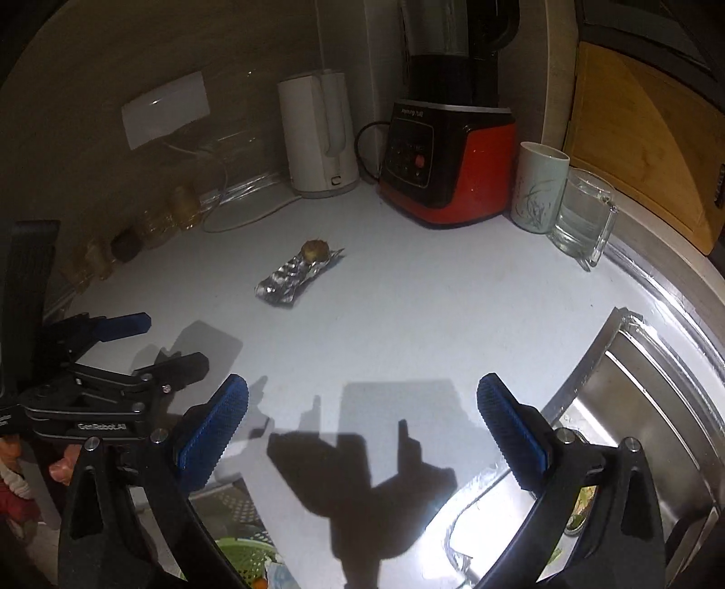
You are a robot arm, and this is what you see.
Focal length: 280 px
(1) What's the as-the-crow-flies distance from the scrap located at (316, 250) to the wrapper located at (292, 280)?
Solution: approx. 4.8 centimeters
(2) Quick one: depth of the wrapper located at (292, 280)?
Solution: approx. 34.5 centimeters
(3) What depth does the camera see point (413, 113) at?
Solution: approx. 34.5 centimeters
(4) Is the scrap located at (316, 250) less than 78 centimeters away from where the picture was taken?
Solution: yep
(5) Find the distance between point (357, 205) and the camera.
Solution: approx. 49.0 centimeters
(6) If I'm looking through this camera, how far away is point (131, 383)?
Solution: approx. 9.9 centimeters
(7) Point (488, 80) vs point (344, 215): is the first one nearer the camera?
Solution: yep
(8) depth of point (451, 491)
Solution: approx. 16.9 centimeters
